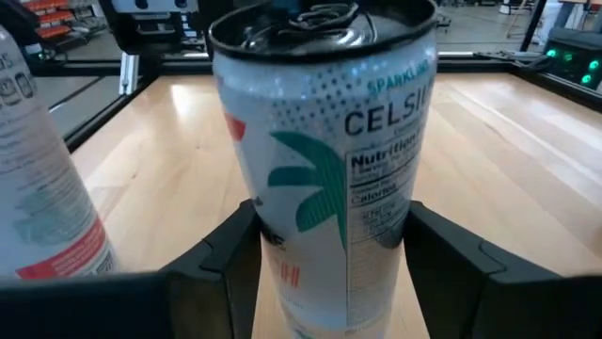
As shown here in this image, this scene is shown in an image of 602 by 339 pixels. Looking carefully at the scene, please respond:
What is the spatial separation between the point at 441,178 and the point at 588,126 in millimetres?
275

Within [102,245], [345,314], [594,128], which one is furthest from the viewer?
[594,128]

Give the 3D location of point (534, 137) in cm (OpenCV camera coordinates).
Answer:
(29.5, -3.7, 37.9)

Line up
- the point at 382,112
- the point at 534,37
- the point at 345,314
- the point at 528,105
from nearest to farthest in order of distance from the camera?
the point at 382,112
the point at 345,314
the point at 528,105
the point at 534,37

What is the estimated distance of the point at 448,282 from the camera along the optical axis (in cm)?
7.5

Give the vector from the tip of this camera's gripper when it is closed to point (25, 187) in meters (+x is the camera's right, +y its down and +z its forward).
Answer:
(-0.137, -0.009, 0.030)

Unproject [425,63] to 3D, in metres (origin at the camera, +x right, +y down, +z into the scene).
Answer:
(0.026, -0.021, 0.062)

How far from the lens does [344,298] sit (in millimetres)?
93

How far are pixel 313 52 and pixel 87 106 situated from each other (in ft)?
1.728

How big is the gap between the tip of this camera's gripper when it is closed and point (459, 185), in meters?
0.233

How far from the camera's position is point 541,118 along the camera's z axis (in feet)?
1.409

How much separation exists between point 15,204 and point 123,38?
0.326 feet

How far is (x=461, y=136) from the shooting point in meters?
0.383

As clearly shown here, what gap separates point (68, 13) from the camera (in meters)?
3.526

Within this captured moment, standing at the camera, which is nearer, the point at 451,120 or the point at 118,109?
the point at 451,120

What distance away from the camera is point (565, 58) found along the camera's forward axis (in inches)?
102.77

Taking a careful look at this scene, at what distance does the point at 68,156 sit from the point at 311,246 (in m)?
0.156

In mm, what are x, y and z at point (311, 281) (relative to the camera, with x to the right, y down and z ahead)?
(4, 34, 91)

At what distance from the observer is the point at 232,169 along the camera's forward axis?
1.040 ft

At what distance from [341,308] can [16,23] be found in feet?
2.483

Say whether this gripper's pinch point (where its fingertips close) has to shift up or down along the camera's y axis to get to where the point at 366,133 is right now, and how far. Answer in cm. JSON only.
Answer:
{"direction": "up", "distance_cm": 2.6}

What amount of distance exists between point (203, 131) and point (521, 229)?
0.350 metres

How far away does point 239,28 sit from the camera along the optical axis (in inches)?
3.09

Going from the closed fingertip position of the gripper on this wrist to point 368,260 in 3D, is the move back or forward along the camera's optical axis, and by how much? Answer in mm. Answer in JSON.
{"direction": "back", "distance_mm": 22}

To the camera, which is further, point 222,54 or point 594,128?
point 594,128

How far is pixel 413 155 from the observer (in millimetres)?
75

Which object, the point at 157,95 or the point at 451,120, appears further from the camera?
the point at 157,95
